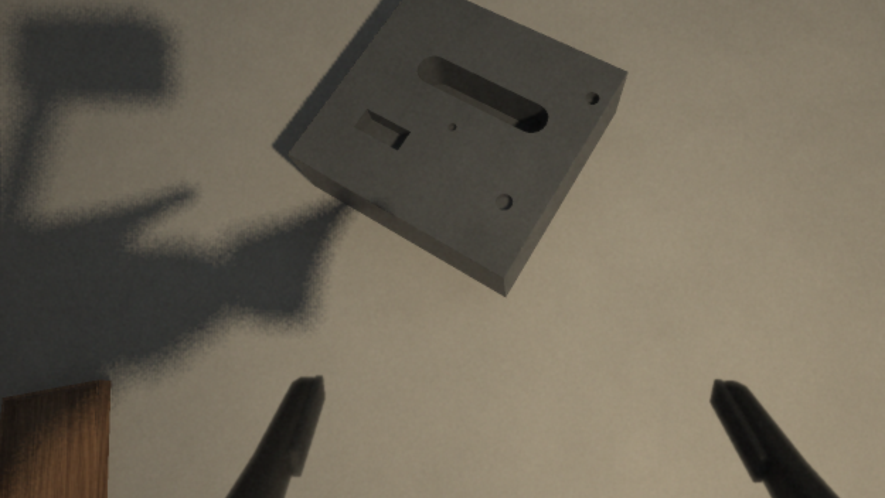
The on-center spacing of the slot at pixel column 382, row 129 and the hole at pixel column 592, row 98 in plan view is 0.12 m.
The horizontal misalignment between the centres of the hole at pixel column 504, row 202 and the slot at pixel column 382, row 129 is 0.08 m.
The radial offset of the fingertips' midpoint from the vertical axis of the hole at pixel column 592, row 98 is 0.17 m.
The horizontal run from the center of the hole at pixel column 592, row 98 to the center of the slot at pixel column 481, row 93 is 0.06 m.
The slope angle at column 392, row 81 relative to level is 0°.
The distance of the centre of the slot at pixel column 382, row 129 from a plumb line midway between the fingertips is 0.17 m.
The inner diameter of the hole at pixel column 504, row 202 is 0.01 m.
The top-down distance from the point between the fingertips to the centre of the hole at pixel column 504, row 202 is 0.10 m.
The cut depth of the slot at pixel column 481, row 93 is 0.03 m.
